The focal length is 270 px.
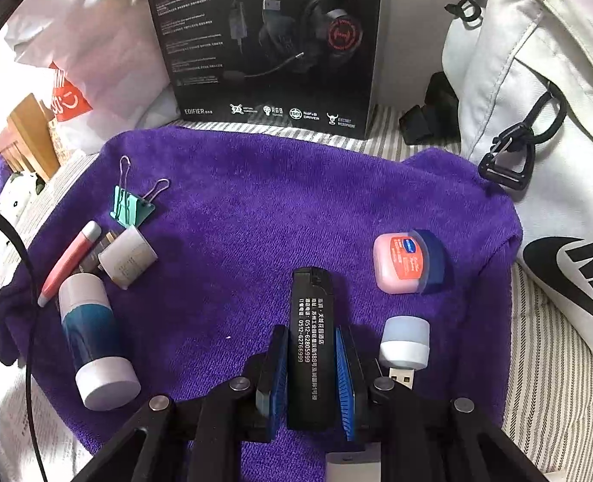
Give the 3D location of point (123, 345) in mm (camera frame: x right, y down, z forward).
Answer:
(-106, 59, 125)

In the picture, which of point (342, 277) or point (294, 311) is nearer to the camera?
point (294, 311)

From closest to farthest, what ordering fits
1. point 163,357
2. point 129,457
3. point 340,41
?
1. point 129,457
2. point 163,357
3. point 340,41

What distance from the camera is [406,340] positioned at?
100 mm

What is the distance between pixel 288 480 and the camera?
8.3cm

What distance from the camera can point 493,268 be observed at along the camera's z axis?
0.110 metres

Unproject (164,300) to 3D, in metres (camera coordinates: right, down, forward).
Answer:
(-0.079, 0.034, 0.141)

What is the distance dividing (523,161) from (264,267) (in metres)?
0.157

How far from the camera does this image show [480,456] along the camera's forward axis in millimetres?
36

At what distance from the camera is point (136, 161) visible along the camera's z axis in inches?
8.08

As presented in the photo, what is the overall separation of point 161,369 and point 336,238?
0.413 feet

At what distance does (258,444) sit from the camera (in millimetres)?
95

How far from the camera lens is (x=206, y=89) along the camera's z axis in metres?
0.229

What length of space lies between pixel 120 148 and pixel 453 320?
30.3cm

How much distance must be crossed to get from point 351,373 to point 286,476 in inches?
2.64

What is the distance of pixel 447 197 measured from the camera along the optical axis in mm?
137

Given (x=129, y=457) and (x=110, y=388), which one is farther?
(x=110, y=388)

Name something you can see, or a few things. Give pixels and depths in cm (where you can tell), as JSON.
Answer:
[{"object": "pale backpack", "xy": [564, 124]}, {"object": "small white USB light", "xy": [405, 341], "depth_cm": 9.9}, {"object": "black lighter", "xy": [310, 339], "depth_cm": 11.2}, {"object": "purple towel", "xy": [264, 214], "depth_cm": 17.1}]
